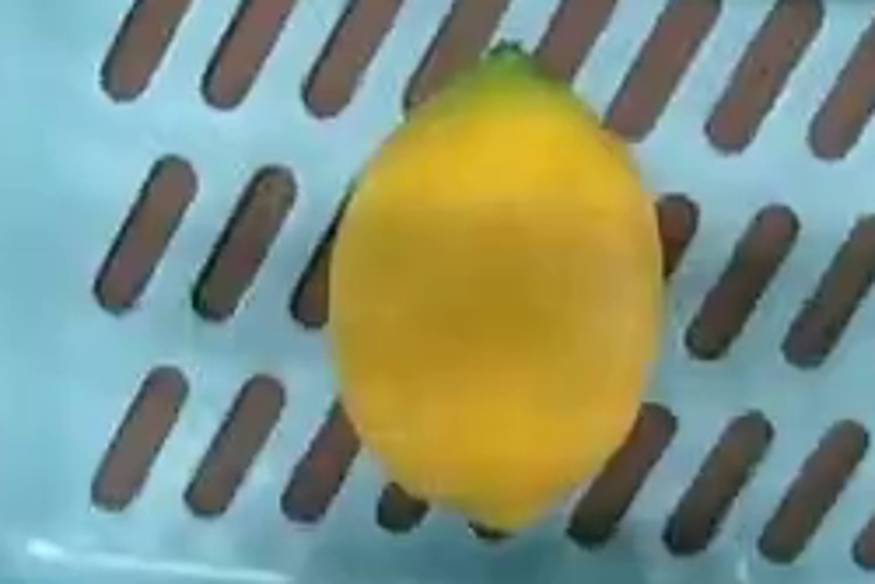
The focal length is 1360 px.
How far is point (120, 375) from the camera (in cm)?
30.3
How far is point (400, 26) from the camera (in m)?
0.290
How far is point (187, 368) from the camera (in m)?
0.302
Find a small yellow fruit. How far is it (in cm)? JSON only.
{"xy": [495, 298], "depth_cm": 24.2}
